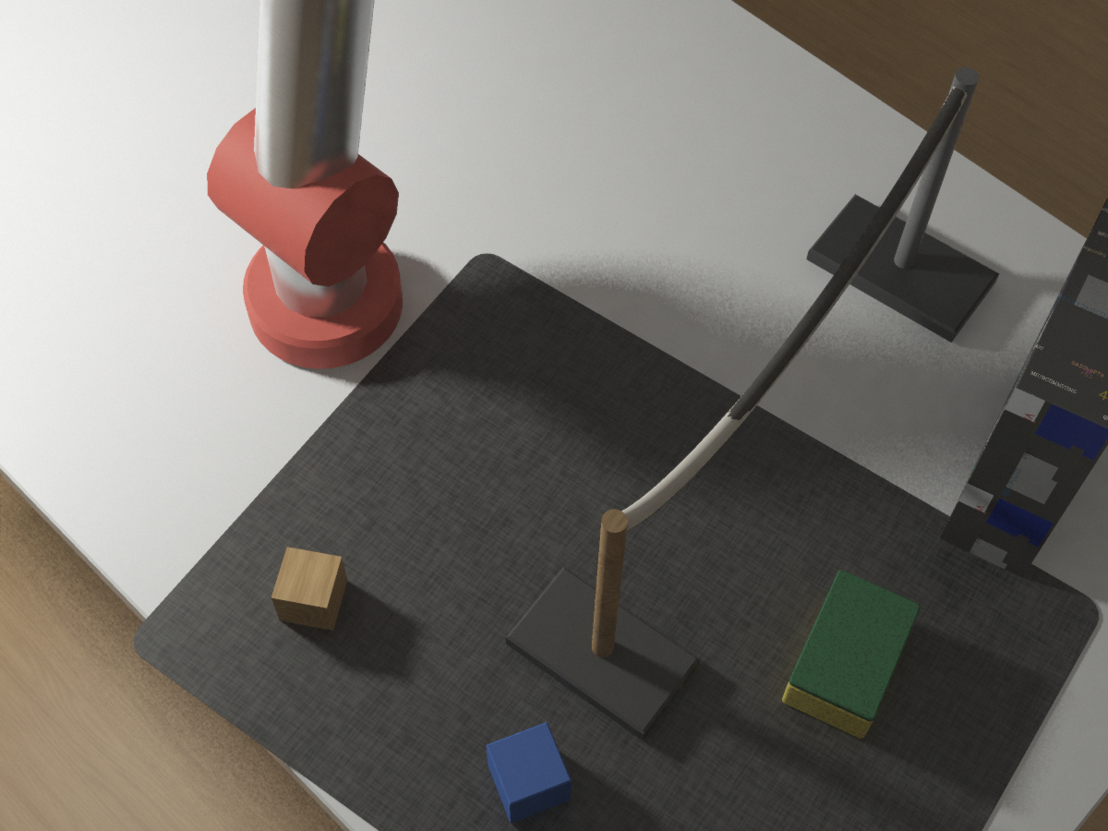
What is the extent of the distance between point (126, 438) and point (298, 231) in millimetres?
221

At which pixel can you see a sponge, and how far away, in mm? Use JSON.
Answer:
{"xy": [851, 654], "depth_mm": 983}

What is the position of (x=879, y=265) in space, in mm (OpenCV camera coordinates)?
(246, -113, 1168)

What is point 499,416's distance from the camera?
1.11 meters

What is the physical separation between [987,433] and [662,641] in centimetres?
29.4

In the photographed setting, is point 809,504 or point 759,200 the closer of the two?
point 809,504

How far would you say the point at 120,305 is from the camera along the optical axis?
116.3cm

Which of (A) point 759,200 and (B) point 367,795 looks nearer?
(B) point 367,795

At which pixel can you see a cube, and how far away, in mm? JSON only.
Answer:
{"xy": [529, 772], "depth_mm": 940}

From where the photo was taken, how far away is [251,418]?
1.11 metres

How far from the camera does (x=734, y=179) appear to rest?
123.0cm

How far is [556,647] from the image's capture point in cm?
100.9

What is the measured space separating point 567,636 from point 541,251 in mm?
326

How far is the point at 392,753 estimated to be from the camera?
987 millimetres

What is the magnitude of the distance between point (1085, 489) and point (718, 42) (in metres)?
0.49

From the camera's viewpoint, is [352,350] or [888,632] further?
[352,350]

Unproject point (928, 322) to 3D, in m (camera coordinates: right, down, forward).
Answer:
(0.278, -0.069, 1.149)

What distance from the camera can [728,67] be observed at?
1291mm

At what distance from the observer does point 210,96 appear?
49.99 inches
